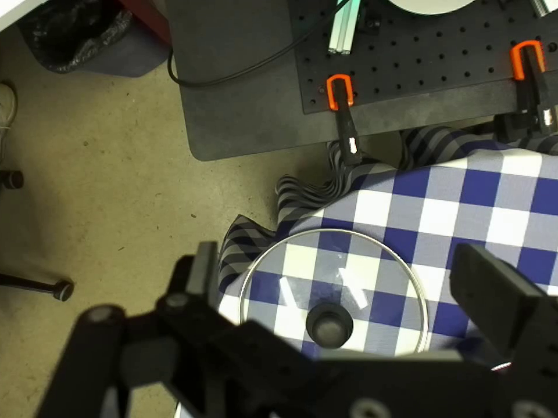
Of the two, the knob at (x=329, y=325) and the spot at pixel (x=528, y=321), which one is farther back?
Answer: The knob at (x=329, y=325).
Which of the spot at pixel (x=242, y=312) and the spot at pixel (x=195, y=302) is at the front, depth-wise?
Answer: The spot at pixel (x=195, y=302).
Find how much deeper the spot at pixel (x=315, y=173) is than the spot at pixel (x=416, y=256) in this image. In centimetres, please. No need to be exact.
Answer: ~86 centimeters.
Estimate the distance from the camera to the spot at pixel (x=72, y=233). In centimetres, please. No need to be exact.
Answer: ~156 centimeters.
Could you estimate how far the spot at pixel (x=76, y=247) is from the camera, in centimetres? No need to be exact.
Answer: ~157 centimeters.
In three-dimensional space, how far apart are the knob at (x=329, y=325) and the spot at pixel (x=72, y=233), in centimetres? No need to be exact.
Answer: ~133 centimeters.
